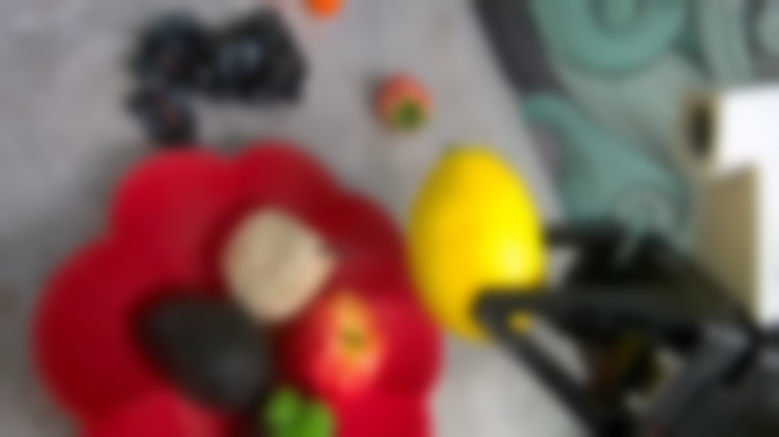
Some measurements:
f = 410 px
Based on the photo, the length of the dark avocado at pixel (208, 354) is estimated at 0.08 m.
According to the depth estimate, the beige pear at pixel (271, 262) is 0.25 m from the camera.
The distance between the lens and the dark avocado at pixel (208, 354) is 0.22 m.
